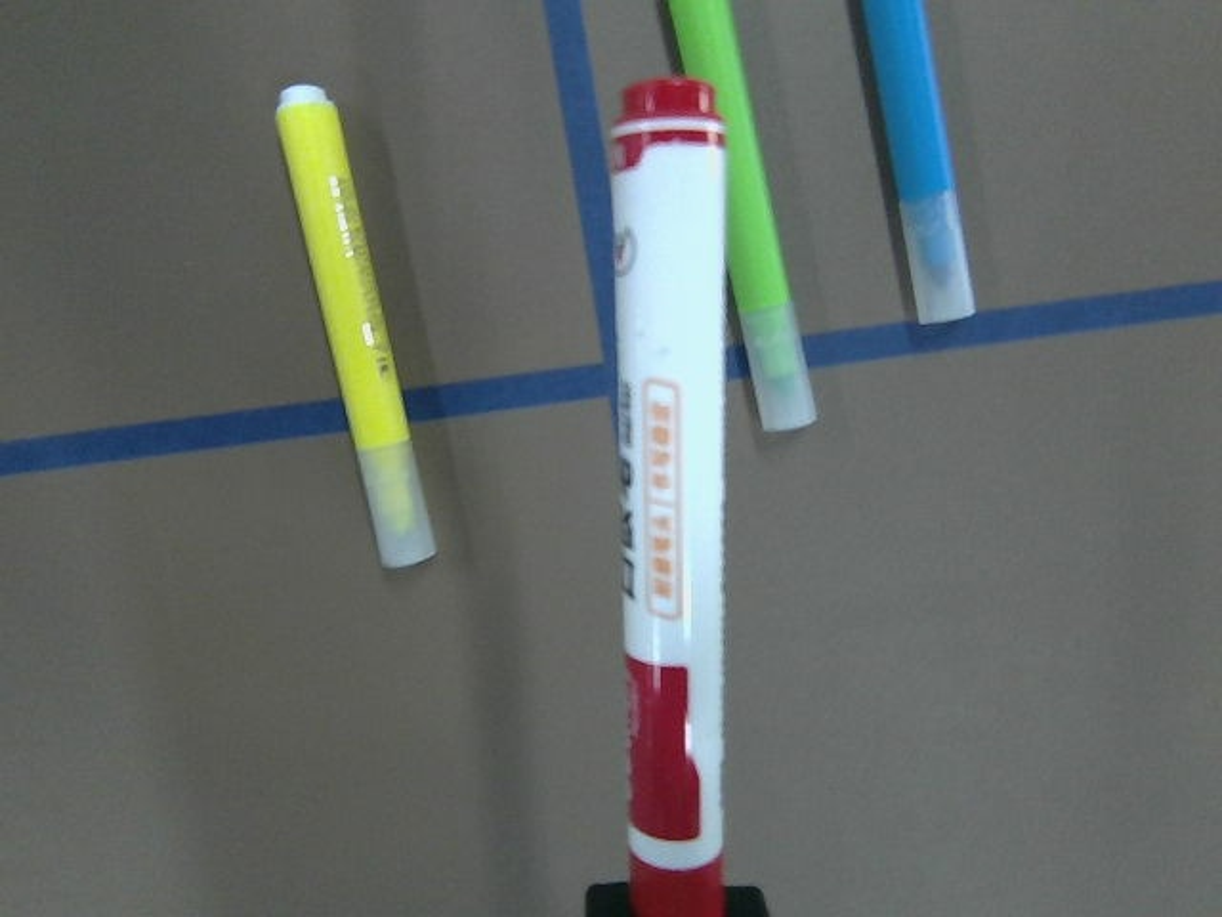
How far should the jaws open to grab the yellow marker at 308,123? 15 mm.
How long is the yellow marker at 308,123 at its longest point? 132 mm.
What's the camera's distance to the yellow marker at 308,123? 232 mm.
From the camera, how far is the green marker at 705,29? 230 mm.
